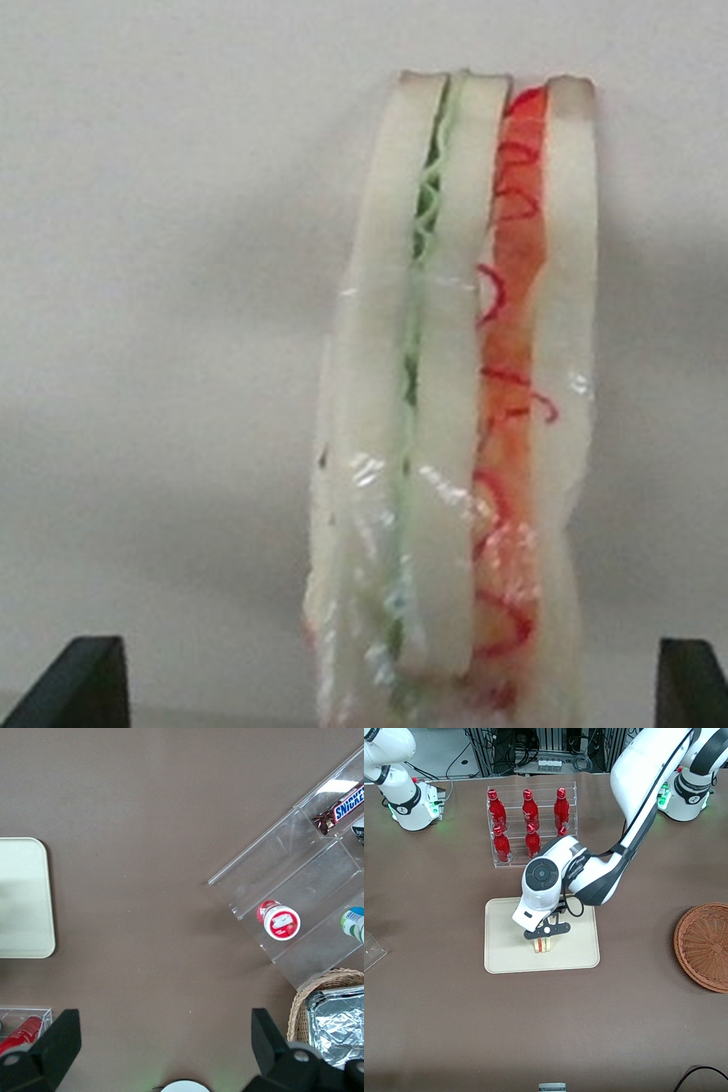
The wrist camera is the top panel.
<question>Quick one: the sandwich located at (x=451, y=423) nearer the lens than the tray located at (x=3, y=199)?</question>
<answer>Yes.</answer>
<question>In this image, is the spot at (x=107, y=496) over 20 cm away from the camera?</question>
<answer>Yes.</answer>
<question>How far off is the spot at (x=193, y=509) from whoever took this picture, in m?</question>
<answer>It's roughly 0.284 m from the lens.</answer>
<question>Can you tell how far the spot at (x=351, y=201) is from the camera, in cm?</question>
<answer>Roughly 25.5 cm.</answer>
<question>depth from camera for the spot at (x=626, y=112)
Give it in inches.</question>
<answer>Roughly 9.7 in.</answer>
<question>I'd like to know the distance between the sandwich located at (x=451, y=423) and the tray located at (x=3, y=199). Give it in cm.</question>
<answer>Approximately 13.2 cm.</answer>
